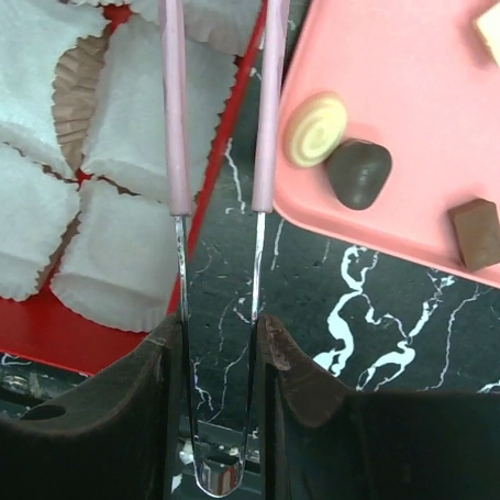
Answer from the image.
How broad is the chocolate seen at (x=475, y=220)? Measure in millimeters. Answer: 22 millimeters
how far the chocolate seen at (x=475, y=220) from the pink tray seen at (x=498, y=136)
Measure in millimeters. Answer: 44 millimeters
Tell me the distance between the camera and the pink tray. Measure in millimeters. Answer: 241 millimeters
